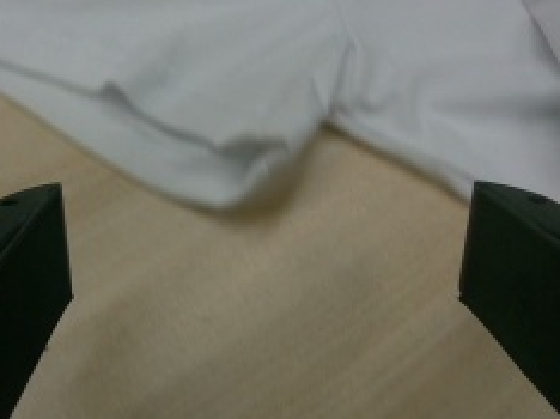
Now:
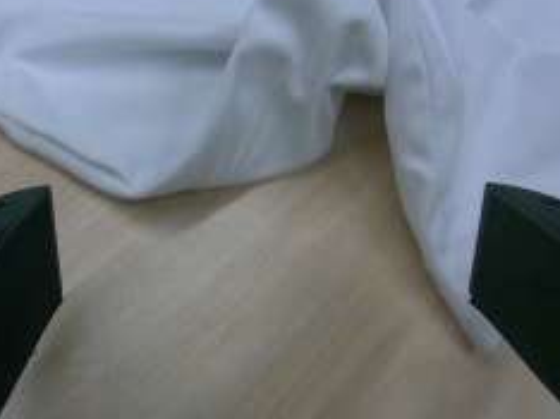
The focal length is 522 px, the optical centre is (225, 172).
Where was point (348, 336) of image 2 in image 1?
out of view
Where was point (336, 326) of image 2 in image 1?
out of view
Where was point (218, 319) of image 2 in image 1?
out of view
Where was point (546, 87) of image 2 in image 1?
out of view
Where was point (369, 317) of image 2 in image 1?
out of view
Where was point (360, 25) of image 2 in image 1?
out of view
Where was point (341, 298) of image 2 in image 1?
out of view
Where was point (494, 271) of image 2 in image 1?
on the gripper
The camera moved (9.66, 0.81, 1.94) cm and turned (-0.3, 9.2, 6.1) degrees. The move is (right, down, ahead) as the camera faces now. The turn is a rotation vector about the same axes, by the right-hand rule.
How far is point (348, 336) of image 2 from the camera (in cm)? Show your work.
In image 1: out of view, so can't triangulate
Depth by eye: about 12.0 cm
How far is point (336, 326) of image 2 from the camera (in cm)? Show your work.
In image 1: out of view, so can't triangulate
Depth by eye: about 12.1 cm
